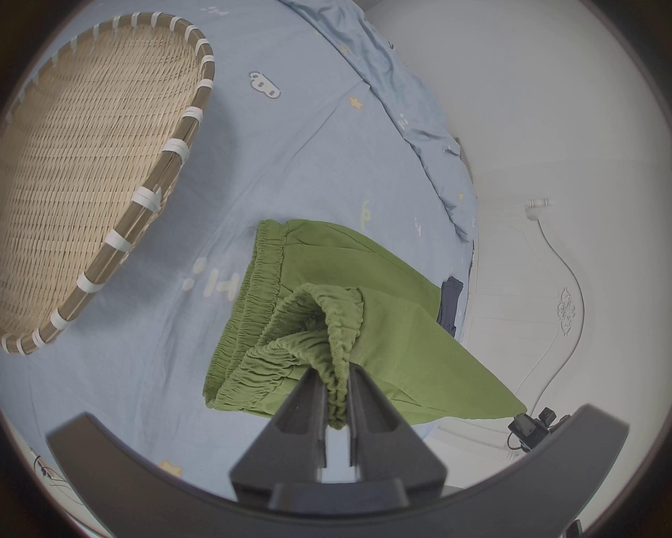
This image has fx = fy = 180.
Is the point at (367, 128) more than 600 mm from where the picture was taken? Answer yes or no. no
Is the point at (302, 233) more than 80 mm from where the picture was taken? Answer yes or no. yes
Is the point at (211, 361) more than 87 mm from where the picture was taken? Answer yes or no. yes
